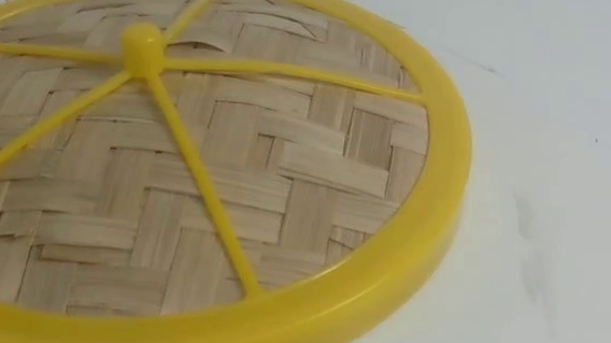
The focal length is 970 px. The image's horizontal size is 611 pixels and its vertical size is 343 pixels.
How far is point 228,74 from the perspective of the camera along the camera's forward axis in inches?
13.32

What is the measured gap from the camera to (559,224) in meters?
0.329

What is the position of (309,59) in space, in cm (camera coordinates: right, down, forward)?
(0.1, -4.0, 35.5)

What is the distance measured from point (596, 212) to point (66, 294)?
0.577 ft

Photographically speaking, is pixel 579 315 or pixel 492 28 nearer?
pixel 579 315

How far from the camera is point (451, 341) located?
0.289 meters

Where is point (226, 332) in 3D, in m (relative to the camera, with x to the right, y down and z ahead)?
(-0.021, 0.044, 0.263)

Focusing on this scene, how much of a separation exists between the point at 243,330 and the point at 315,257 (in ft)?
0.108

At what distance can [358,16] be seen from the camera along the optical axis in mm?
394

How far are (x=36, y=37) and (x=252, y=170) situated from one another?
12.0cm

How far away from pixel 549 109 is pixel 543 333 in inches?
4.48

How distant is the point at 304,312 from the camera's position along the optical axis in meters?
0.269

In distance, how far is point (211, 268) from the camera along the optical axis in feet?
0.908

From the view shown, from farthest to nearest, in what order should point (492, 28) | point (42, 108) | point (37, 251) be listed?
point (492, 28) → point (42, 108) → point (37, 251)

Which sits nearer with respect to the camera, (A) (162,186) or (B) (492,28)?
(A) (162,186)

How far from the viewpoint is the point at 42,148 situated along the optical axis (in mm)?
312

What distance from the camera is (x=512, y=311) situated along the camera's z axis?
0.299 m

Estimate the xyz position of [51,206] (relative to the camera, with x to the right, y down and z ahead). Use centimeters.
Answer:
(-7.8, 1.1, 29.3)

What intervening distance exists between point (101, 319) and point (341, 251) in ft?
0.237

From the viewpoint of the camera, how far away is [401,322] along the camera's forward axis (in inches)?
11.61

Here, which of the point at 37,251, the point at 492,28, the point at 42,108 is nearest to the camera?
the point at 37,251

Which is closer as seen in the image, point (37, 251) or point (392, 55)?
point (37, 251)

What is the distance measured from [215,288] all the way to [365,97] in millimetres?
101
